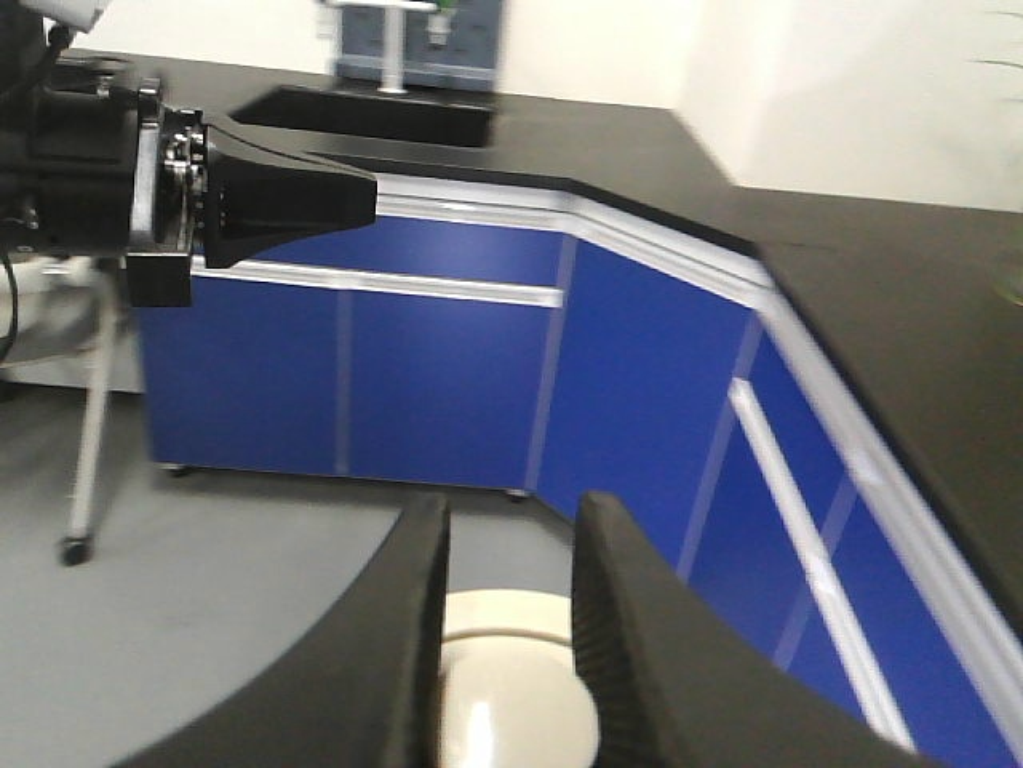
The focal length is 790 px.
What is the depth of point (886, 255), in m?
1.09
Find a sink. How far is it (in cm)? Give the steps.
Position in the image: (368, 109)
Edges: (251, 102), (491, 124)
Size in the image = sqrt((491 - 251)**2 + (124 - 102)**2) = 241 px
Real size ~ 50.4 cm
Depth = focal length * real size / size in the image = 790 * 50.4 / 241 = 165.2 cm
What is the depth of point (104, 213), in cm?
30.1
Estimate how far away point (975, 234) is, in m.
1.21
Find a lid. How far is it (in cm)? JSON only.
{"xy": [509, 704], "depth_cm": 9.3}
